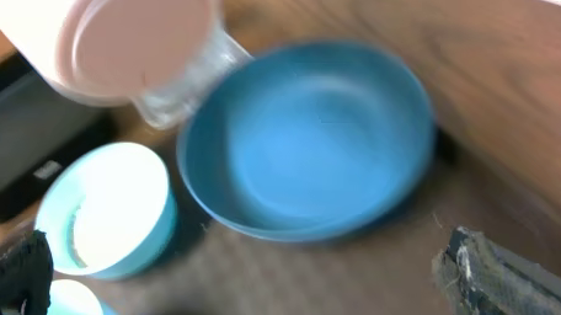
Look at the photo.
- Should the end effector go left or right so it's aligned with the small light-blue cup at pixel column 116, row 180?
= left
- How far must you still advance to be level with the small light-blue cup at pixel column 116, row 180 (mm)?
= 255
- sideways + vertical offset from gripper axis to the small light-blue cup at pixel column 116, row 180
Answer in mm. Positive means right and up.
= [-122, -144]
